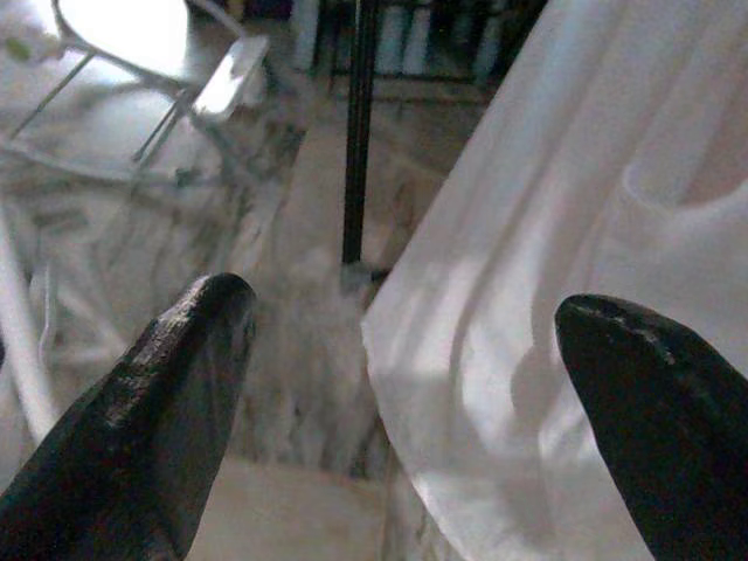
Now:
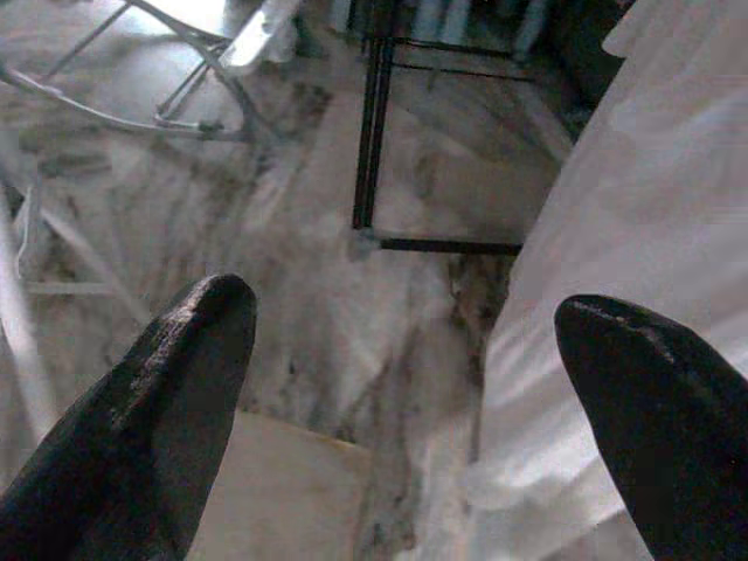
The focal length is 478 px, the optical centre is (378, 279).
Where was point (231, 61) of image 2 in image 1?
[205, 108]
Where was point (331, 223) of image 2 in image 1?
[319, 260]
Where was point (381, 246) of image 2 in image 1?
[371, 277]
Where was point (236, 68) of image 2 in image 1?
[211, 115]
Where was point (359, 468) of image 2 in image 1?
[376, 505]
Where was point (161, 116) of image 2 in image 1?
[136, 165]
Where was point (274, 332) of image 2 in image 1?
[274, 375]
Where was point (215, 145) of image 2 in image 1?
[194, 191]
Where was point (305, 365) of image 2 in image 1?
[310, 406]
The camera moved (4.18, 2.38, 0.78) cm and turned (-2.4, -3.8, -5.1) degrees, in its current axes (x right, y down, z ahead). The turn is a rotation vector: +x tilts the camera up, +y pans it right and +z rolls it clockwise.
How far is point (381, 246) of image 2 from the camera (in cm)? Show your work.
Match in image 1: (371, 277)
Lens distortion: small
Without the rotation = (371, 277) rotated by (2.4, 3.8, 5.1) degrees = (404, 258)
Parallax in x = 404 − 381 = 23 px
Pixels from centre = 404 − 378 = 26 px
Depth = (focal length × move right − pixels from centre × move ahead) / parallax = (478 × 4.18 − 26 × 0.78) / 23 = (1998.04 − 20.28) / 23 = 1977.76 / 23 = 86.0 cm
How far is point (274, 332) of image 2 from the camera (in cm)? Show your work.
Match in image 1: (274, 375)
Lens distortion: small
Without the rotation = (274, 375) rotated by (2.4, 3.8, 5.1) degrees = (300, 345)
Parallax in x = 300 − 274 = 26 px
Pixels from centre = 300 − 378 = -78 px
Depth = (focal length × move right − pixels from centre × move ahead) / parallax = (478 × 4.18 − (-78) × 0.78) / 26 = (1998.04 − (-60.84)) / 26 = 2058.88 / 26 = 79.2 cm
